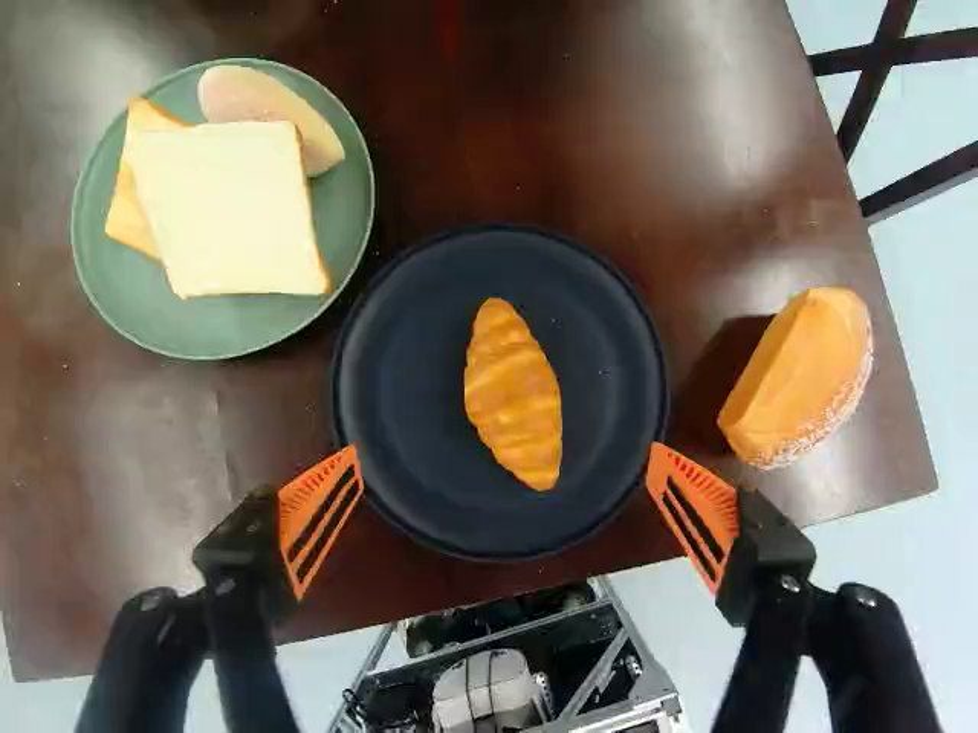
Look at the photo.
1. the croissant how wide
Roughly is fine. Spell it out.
Sixty-eight millimetres
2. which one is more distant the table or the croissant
The table
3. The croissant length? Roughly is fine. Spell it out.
One hundred twenty-two millimetres
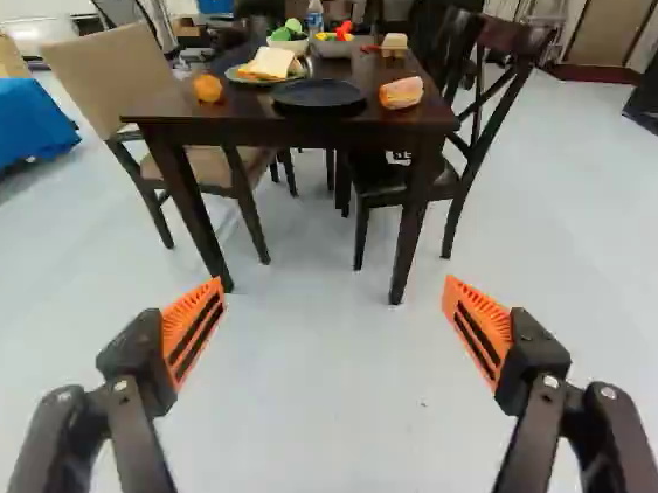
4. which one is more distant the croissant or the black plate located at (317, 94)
The black plate
